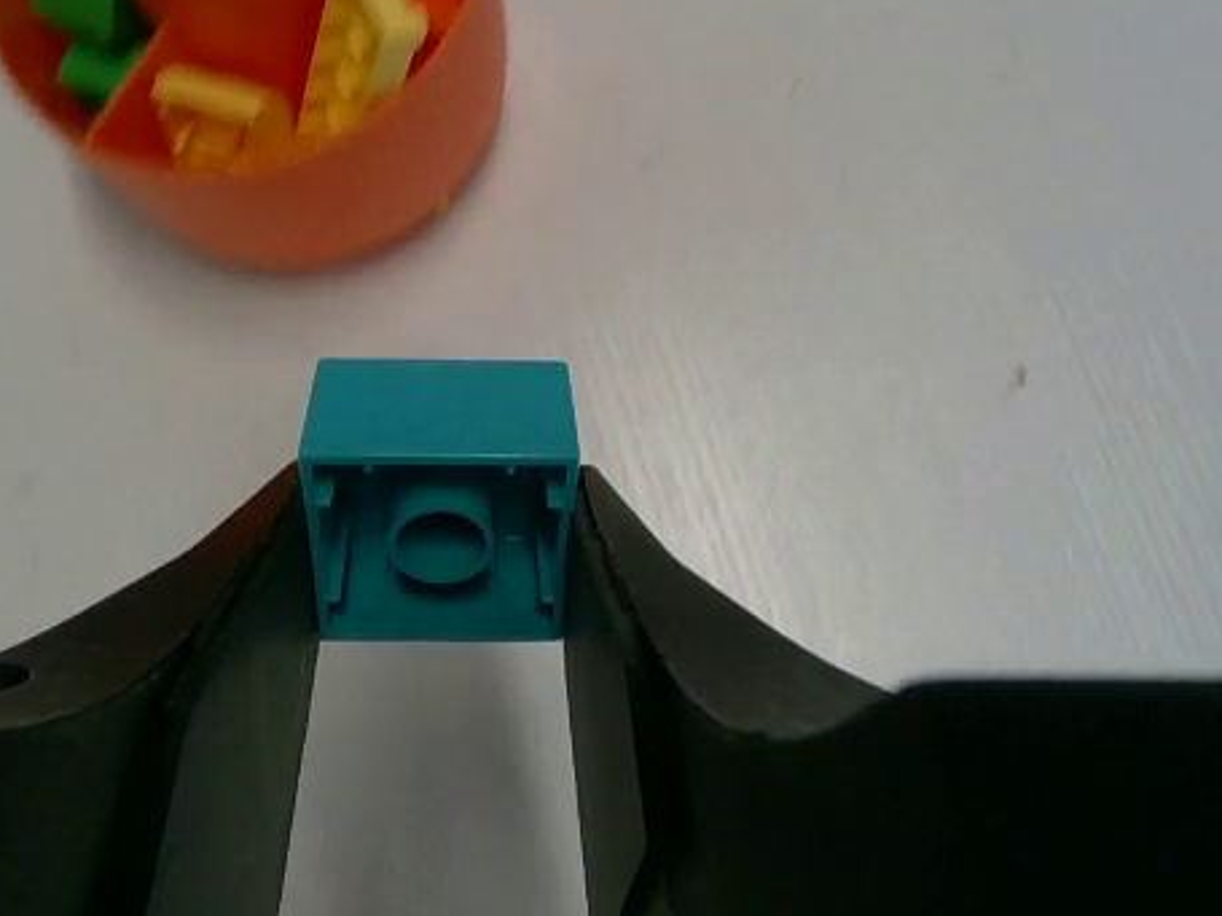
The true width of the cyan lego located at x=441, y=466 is 31 mm.
